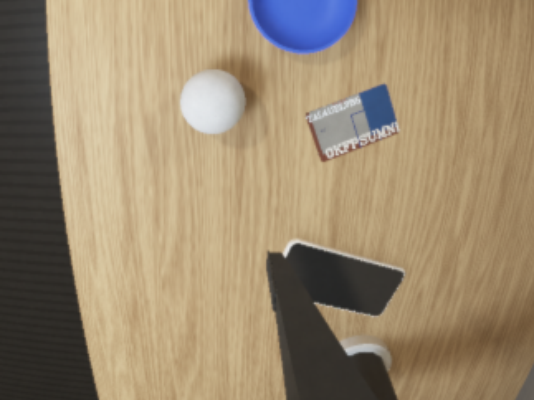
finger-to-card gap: 343 millimetres
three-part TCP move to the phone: 176 millimetres to the right, 213 millimetres down and 289 millimetres forward
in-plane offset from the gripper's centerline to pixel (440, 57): 256 millimetres to the right and 29 millimetres up
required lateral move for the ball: right
